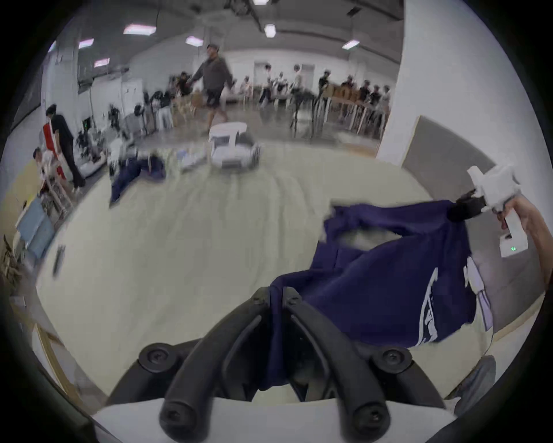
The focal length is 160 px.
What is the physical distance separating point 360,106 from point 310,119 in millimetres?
2024

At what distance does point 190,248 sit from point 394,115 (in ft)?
5.23

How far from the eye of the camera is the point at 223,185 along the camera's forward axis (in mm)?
517

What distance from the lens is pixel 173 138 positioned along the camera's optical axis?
2.48 meters

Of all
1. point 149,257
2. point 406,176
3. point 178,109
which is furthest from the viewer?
point 178,109

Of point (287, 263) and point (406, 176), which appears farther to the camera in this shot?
point (406, 176)

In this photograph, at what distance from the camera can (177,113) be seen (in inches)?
127.61

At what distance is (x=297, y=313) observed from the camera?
80mm

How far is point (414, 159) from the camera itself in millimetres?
713

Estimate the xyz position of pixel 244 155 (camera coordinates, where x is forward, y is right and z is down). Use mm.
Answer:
(552, -115, -239)

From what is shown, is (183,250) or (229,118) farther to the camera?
(229,118)

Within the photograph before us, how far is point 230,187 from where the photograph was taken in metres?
0.51

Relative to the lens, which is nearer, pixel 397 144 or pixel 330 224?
pixel 330 224

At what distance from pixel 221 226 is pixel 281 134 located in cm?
262.4

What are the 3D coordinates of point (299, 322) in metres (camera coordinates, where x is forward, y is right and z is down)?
(0.074, 0.012, 0.052)

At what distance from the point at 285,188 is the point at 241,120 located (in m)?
3.68

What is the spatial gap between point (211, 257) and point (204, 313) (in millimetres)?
123

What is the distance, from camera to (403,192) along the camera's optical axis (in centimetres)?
59.4

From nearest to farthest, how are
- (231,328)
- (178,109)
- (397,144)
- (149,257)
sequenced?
(231,328), (149,257), (397,144), (178,109)

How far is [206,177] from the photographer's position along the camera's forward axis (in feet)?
1.80

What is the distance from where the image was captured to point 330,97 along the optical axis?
118.30 inches

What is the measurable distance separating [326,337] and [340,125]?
4.70 meters

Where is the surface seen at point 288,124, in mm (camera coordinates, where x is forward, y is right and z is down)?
(3160, 255, -2139)
